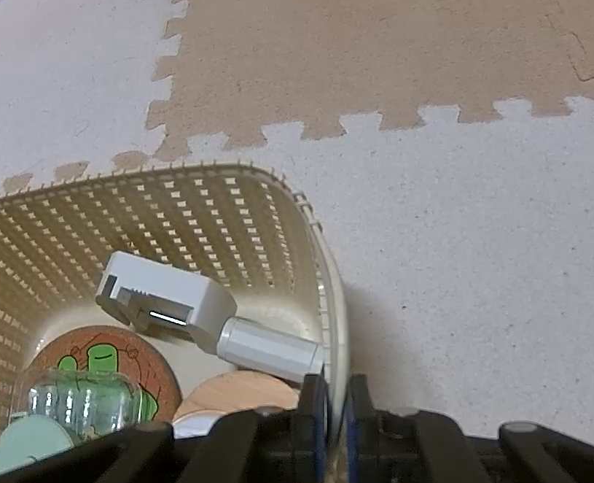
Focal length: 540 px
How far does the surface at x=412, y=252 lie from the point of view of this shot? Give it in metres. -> ~0.271 m.
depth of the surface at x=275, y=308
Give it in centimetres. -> ~26.3 cm.
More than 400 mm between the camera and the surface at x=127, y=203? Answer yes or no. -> No.
